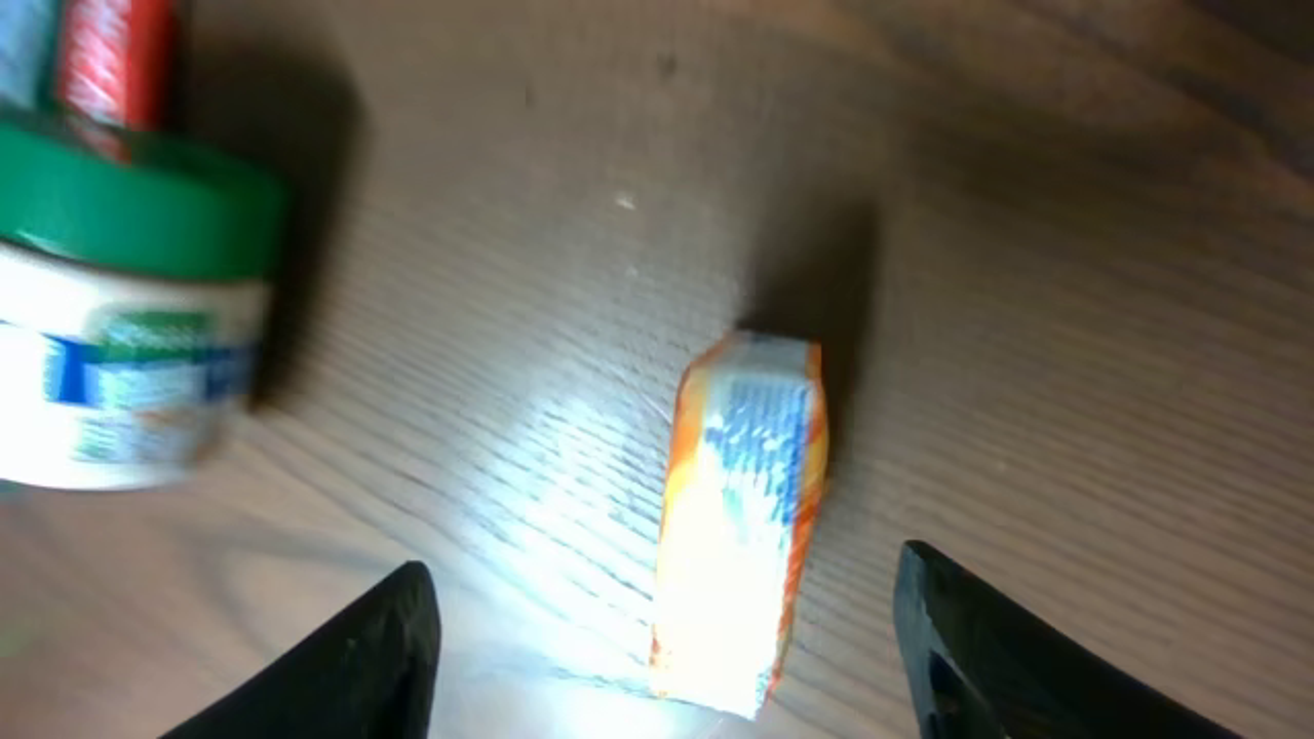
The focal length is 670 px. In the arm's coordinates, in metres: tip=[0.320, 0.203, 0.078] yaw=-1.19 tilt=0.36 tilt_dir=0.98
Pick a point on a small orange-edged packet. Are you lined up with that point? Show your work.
Small orange-edged packet: pixel (746, 473)
Going straight down, the gripper lands at: (689, 521)
Gap right in the image ≈ 0.012 m
Gap up in the image ≈ 0.010 m
Image right, in the arm's axes = (cos(yaw), sin(yaw)) = (cos(-1.19), sin(-1.19)) = (0.372, -0.928)
Image up, in the arm's axes = (-sin(yaw), cos(yaw)) = (0.928, 0.372)
Move = gap right × image right + gap up × image up = 0.012 × (0.372, -0.928) + 0.010 × (0.928, 0.372) = (0.014, -0.007) m
Goal = tip + move = (0.320, 0.203) + (0.014, -0.007) = (0.334, 0.196) m
Length of the move = √(0.014² + (-0.007)²) = 0.016 m
Lined up (within 0.02 m)? 0.016 < 0.02, so yes
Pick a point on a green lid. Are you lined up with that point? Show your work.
Green lid: pixel (134, 204)
Going straight down, the gripper lands at: (689, 521)
Gap right in the image ≈ -0.123 m
Gap up in the image ≈ 0.063 m
Image right, in the arm's axes = (cos(yaw), sin(yaw)) = (cos(-1.19), sin(-1.19)) = (0.372, -0.928)
Image up, in the arm's axes = (-sin(yaw), cos(yaw)) = (0.928, 0.372)
Move = gap right × image right + gap up × image up = -0.123 × (0.372, -0.928) + 0.063 × (0.928, 0.372) = (0.013, 0.138) m
Goal = tip + move = (0.320, 0.203) + (0.013, 0.138) = (0.333, 0.341) m
Length of the move = √(0.013² + 0.138²) = 0.139 m
Lined up (within 0.02 m)? 0.139 ≥ 0.02, so no
